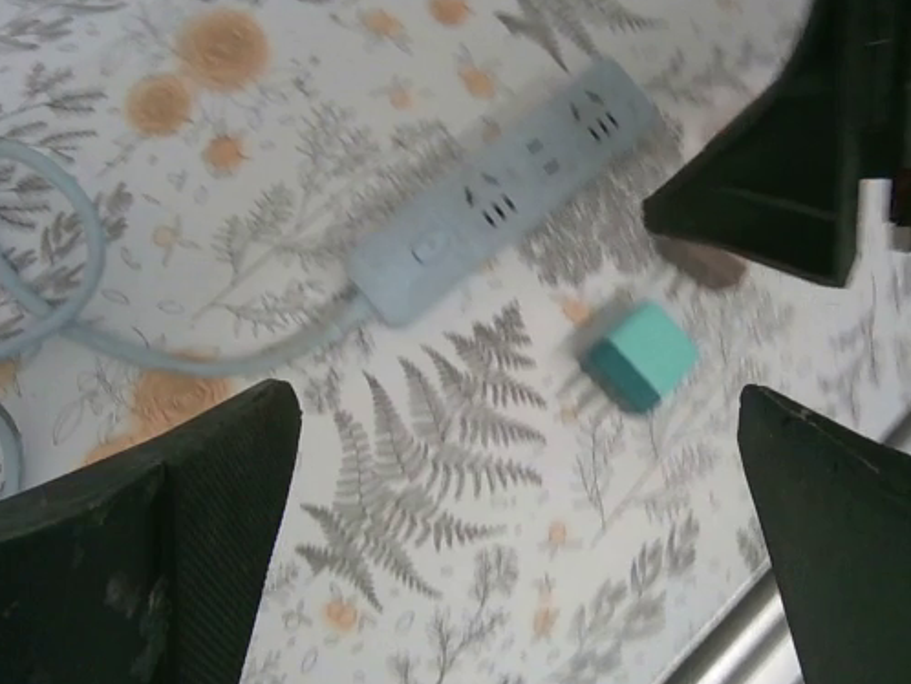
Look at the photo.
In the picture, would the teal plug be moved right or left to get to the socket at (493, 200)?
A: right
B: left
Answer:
B
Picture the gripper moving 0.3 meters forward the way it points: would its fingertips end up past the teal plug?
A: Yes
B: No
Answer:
A
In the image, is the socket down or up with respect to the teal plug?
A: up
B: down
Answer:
A
